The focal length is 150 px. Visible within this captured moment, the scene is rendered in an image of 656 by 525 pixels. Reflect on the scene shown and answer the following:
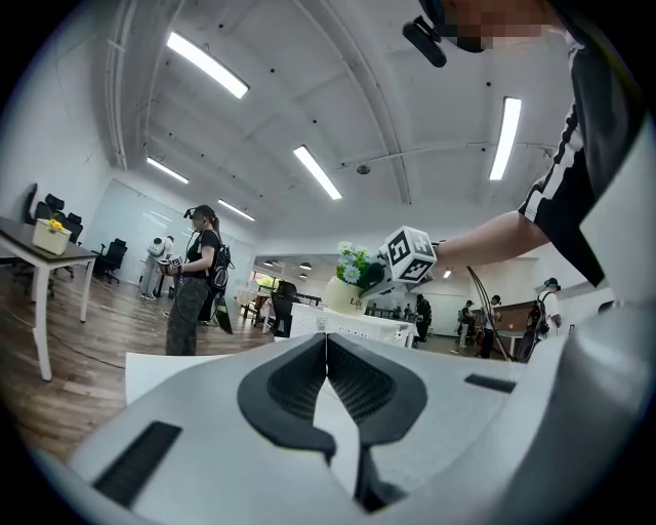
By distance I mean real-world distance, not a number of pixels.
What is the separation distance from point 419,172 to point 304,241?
3515 mm

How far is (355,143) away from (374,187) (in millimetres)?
1183

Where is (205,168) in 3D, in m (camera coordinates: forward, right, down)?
(3.316, -3.370, -2.518)

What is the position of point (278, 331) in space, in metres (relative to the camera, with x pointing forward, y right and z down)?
(2.050, -0.687, 1.049)

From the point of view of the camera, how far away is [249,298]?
4030 millimetres

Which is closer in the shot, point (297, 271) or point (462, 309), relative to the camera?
point (462, 309)

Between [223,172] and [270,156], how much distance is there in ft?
5.955

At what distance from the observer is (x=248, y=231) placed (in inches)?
219.77

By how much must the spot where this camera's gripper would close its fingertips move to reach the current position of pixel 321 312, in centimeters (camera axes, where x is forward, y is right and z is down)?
(31.8, -2.2, 10.0)

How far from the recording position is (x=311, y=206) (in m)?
4.883

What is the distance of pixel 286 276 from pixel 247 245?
6.967ft

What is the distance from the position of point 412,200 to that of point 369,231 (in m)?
1.282

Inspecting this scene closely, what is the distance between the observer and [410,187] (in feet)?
9.664

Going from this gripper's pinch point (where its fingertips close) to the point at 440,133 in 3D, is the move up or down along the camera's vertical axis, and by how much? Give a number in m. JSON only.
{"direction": "up", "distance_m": 1.972}

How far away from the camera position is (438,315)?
472.2 centimetres

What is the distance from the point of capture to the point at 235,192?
174.58 inches

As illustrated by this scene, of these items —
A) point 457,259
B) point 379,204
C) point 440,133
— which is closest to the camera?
point 457,259

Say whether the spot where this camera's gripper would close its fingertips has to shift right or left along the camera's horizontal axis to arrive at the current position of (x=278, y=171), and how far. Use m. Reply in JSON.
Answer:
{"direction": "left", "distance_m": 1.228}

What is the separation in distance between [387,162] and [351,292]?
122.59 inches

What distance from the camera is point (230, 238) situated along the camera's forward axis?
16.361ft

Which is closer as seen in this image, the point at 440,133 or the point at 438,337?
the point at 440,133

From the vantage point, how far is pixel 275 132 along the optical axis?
2.455 m

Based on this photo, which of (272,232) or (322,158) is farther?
(272,232)

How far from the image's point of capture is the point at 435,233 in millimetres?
2850

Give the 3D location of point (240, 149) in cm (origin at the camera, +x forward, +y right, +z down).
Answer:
(289.8, -200.0, -255.6)

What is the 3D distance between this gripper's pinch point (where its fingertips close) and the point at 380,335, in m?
0.250

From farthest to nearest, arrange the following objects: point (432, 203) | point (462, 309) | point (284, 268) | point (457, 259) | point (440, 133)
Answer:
point (284, 268), point (462, 309), point (432, 203), point (440, 133), point (457, 259)
